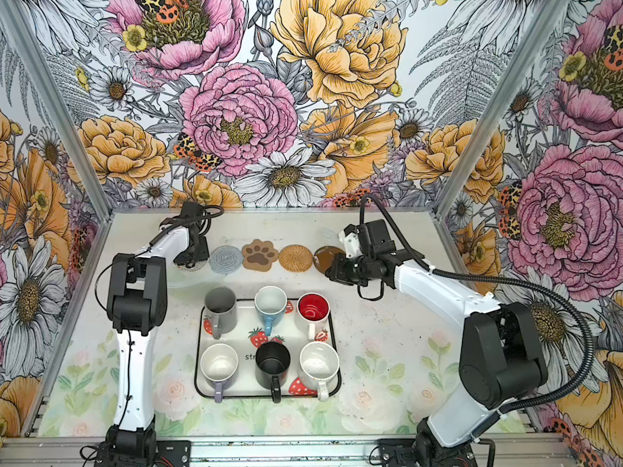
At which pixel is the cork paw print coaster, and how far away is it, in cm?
(256, 256), 111.9 cm
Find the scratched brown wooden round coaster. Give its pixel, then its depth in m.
(324, 256), 1.120 m
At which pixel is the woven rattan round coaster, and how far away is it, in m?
(297, 259), 1.112 m
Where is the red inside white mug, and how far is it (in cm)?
(314, 309), 95.8 cm
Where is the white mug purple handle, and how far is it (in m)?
(219, 362), 0.869 m
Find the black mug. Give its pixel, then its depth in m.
(272, 359), 0.879 m
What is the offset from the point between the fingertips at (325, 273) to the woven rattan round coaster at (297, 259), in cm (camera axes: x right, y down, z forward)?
-5.7, -3.0, 18.1
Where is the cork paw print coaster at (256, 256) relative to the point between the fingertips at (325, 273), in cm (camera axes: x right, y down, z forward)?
-18.4, -3.8, 18.8
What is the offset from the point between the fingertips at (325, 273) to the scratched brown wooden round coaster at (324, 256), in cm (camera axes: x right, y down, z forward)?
3.0, -3.8, 18.9
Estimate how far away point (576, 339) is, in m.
0.752
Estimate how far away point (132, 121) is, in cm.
102.5
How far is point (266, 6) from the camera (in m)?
0.819
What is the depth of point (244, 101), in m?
0.988
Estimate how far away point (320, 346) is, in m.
0.819
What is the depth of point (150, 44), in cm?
87.5
